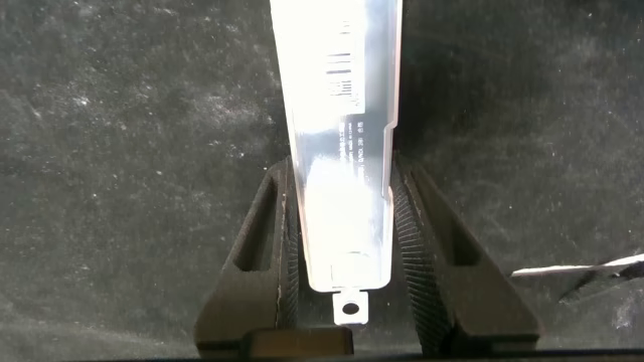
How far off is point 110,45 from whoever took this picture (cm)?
10.2
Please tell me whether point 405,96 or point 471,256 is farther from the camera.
point 405,96
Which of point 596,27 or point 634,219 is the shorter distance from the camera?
point 596,27
